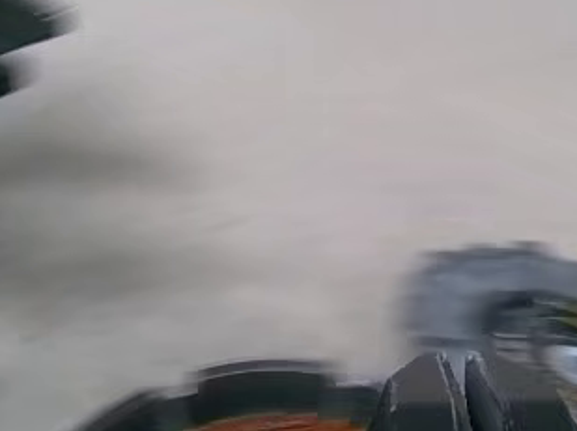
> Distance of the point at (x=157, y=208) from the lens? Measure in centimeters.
23.5
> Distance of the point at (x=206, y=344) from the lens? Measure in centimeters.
18.7
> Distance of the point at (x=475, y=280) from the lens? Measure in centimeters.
17.7
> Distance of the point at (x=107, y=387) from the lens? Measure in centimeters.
17.8
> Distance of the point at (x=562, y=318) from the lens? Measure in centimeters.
16.8
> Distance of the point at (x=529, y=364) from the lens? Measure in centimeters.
15.0
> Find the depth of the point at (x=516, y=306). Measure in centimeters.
16.9
